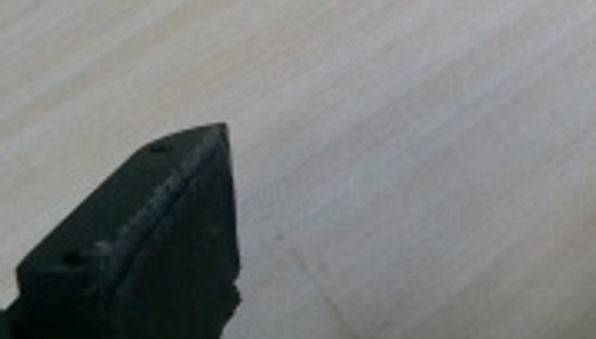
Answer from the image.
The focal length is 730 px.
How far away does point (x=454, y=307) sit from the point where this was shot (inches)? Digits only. 5
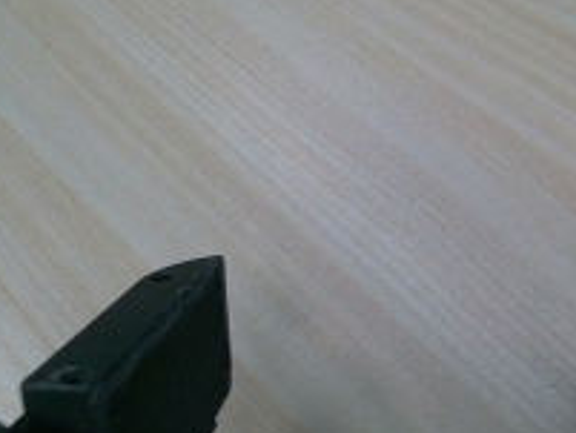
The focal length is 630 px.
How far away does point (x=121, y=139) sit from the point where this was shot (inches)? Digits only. 6
